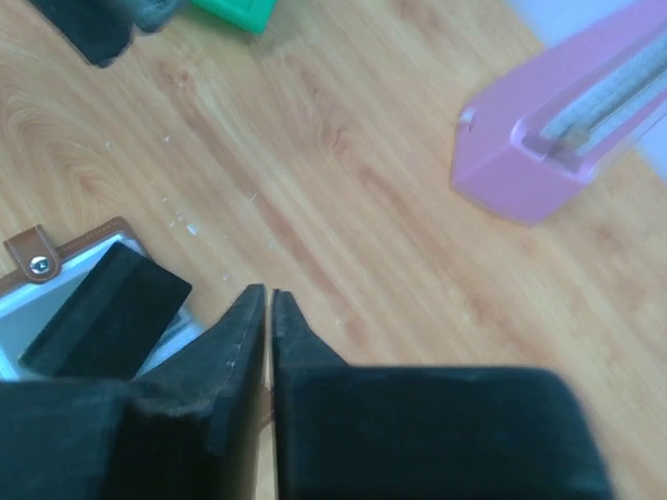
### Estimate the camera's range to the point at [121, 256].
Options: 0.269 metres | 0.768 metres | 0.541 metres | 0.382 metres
0.269 metres

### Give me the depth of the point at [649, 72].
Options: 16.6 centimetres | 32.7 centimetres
32.7 centimetres

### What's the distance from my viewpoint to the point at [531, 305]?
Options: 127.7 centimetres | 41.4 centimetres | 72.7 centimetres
41.4 centimetres

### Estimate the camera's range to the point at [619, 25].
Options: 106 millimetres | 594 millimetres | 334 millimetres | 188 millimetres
334 millimetres

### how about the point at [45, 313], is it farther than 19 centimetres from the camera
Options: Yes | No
Yes

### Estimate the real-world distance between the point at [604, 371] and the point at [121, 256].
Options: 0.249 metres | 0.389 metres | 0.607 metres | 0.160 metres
0.389 metres

